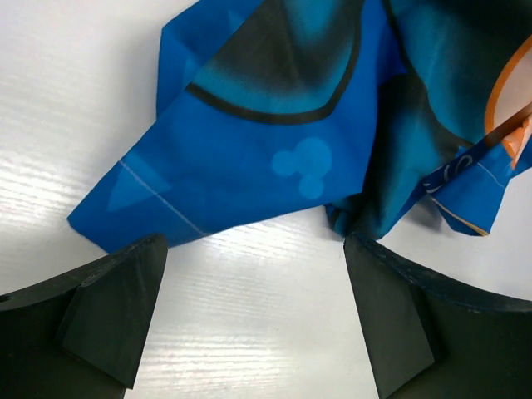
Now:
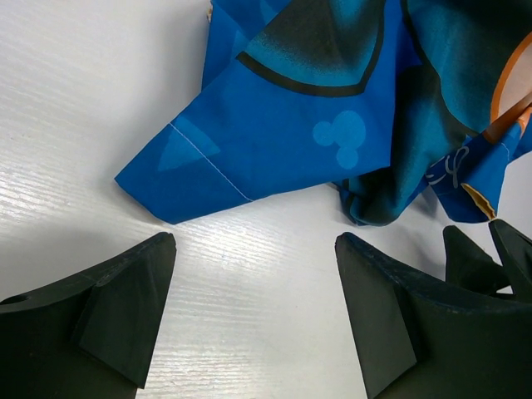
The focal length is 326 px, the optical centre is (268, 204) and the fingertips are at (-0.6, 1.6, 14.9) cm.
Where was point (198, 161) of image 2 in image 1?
[148, 199]
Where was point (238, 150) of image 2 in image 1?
[189, 185]
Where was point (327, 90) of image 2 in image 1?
[286, 117]
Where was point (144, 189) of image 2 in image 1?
[95, 229]
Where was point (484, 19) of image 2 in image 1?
[475, 21]
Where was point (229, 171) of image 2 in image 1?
[181, 207]
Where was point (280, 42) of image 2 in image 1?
[232, 69]
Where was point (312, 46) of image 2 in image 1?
[267, 71]
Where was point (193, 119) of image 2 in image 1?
[142, 155]
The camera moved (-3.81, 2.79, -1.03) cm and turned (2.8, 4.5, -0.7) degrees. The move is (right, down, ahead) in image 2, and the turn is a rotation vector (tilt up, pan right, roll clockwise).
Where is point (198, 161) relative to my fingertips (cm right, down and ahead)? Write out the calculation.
Same point in image 1: (148, 199)
Lens distortion: small
With the camera's turn undone = (148, 199) rotated by (-2.8, -4.5, 0.7) degrees = (118, 213)
Disparity in x = 118 - 198 = -80 px
Pixels from centre = 118 - 268 = -150 px
Depth = (focal length * move right - pixels from centre * move ahead) / disparity = (326 * (-3.81) - (-150) * (-1.03)) / (-80) = (-1242.06 - 154.5) / (-80) = -1396.56 / (-80) = 17.5 cm
Right of the camera = (x - centre x) * depth / focal length = (198 - 268) * 17.5 / 326 = -3.8 cm
Down from the camera = (y - centre y) * depth / focal length = (161 - 204) * 17.5 / 326 = -2.3 cm
Offset = (right, down, depth) - fingertips = (-3.8, -2.3, 17.5) - (-0.6, 1.6, 14.9) = (-3.2, -3.9, 2.6) cm
Would closing now pinch that exact spot? no
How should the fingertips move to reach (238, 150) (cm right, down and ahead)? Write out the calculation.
Same point in image 1: (189, 185)
Lens distortion: small
With the camera's turn undone = (189, 185) rotated by (-2.8, -4.5, 0.7) degrees = (162, 200)
Disparity in x = 162 - 238 = -76 px
Pixels from centre = 162 - 268 = -106 px
Depth = (focal length * move right - pixels from centre * move ahead) / disparity = (326 * (-3.81) - (-106) * (-1.03)) / (-76) = (-1242.06 - 109.18) / (-76) = -1351.24 / (-76) = 17.8 cm
Right of the camera = (x - centre x) * depth / focal length = (238 - 268) * 17.8 / 326 = -1.6 cm
Down from the camera = (y - centre y) * depth / focal length = (150 - 204) * 17.8 / 326 = -2.9 cm
Offset = (right, down, depth) - fingertips = (-1.6, -2.9, 17.8) - (-0.6, 1.6, 14.9) = (-1.0, -4.5, 2.9) cm
Would closing now pinch that exact spot? no
